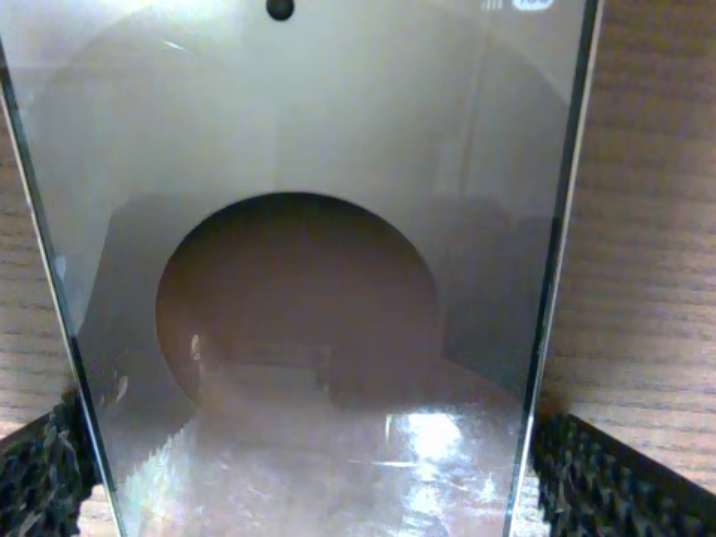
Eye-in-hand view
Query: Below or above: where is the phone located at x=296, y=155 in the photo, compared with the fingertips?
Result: above
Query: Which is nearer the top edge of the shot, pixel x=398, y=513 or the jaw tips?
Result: the jaw tips
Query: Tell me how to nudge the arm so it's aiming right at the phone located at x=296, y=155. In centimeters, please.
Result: left by 0, up by 6
